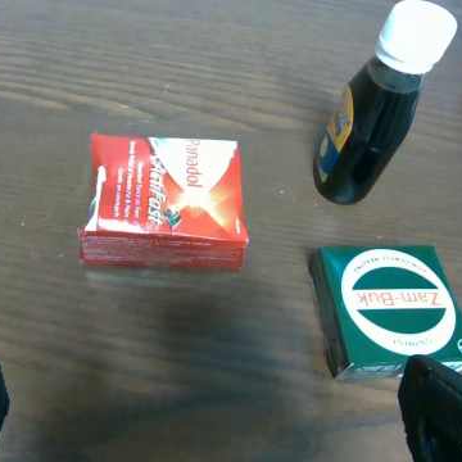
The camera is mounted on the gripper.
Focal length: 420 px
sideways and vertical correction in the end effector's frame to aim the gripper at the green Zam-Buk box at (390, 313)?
9.5 centimeters right; 5.0 centimeters down.
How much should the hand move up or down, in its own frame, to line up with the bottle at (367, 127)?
2.5 centimeters up.
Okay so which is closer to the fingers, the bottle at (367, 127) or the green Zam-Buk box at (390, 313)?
The green Zam-Buk box.
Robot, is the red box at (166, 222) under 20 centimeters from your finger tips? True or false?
True.
